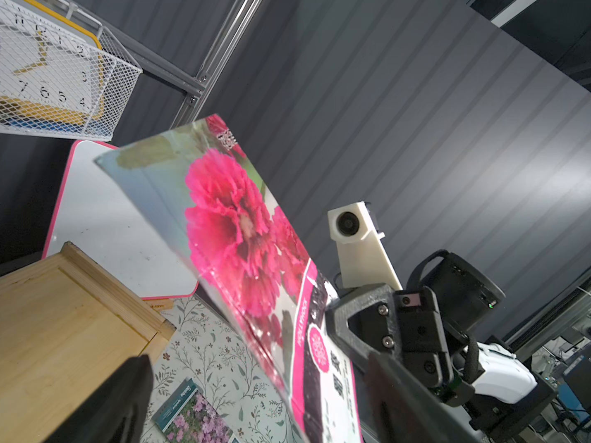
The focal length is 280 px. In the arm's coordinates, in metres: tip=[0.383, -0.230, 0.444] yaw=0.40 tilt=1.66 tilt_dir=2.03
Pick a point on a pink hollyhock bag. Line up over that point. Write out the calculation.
Pink hollyhock bag: pixel (187, 176)
Spot straight below the gripper: (255, 368)
Error right in the picture ~ -0.050 m
Error up in the picture ~ 0.030 m
Picture right, in the arm's axes = (cos(yaw), sin(yaw)) = (cos(0.40), sin(0.40)) = (0.921, 0.389)
Picture up, in the arm's axes = (-sin(yaw), cos(yaw)) = (-0.389, 0.921)
Move = error right * picture right + error up * picture up = -0.050 * (0.921, 0.389) + 0.030 * (-0.389, 0.921) = (-0.058, 0.008) m
New position = tip + move = (0.383, -0.230) + (-0.058, 0.008) = (0.325, -0.222) m
Length of the move = sqrt((-0.058)**2 + 0.008**2) = 0.059 m
Lined up already (within 0.02 m)? 0.059 >= 0.02, so no
